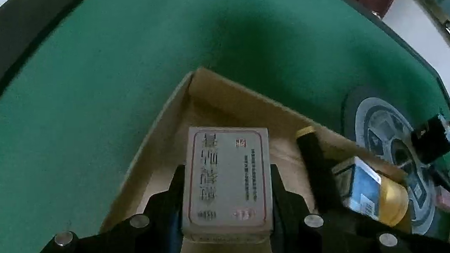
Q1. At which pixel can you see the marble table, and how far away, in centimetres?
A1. I'd need a view that shows the marble table, and this one doesn't.

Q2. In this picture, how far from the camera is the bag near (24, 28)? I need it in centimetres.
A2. I'd need a view that shows the bag, and this one doesn't.

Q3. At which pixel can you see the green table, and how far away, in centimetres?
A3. (77, 93), 14 cm

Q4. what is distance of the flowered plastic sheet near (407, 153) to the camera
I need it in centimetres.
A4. There isn't a flowered plastic sheet in this view.

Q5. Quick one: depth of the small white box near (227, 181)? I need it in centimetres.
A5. approximately 9 cm

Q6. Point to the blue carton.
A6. (361, 185)

